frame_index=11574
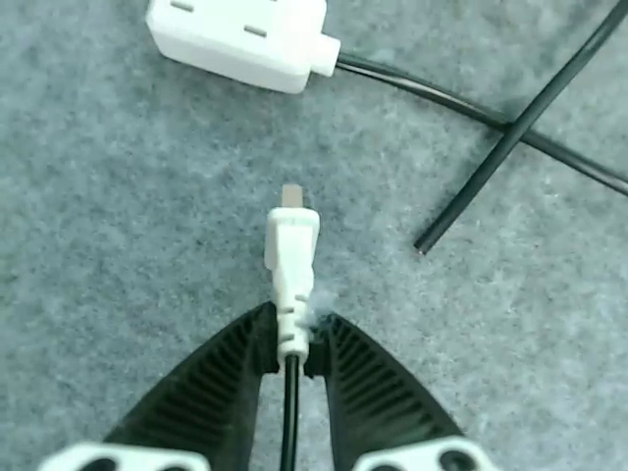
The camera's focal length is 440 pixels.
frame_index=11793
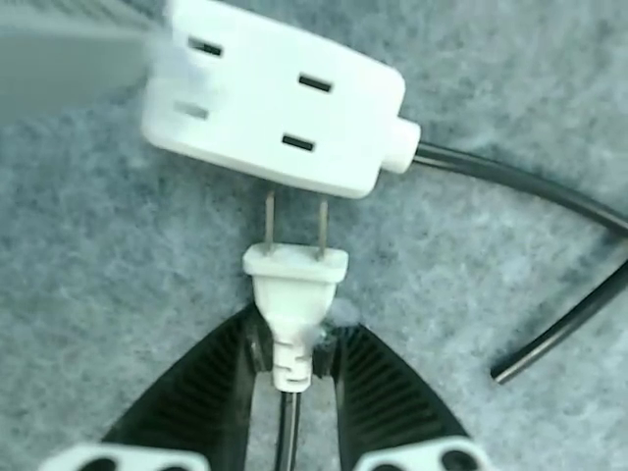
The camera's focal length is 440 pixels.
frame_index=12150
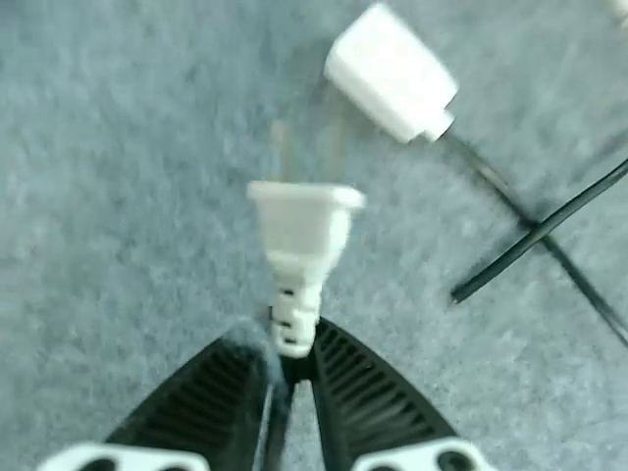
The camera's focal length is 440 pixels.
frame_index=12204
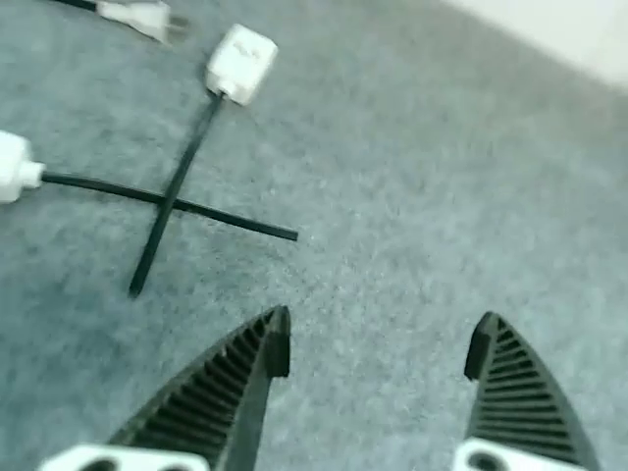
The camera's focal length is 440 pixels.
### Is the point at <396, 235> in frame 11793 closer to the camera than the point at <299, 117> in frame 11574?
yes

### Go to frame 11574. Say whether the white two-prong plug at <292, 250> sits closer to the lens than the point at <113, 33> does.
yes

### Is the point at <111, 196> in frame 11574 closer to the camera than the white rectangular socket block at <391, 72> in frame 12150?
yes

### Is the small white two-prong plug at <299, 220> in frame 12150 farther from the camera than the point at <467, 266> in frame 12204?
no

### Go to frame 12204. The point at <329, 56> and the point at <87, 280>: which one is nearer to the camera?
the point at <87, 280>

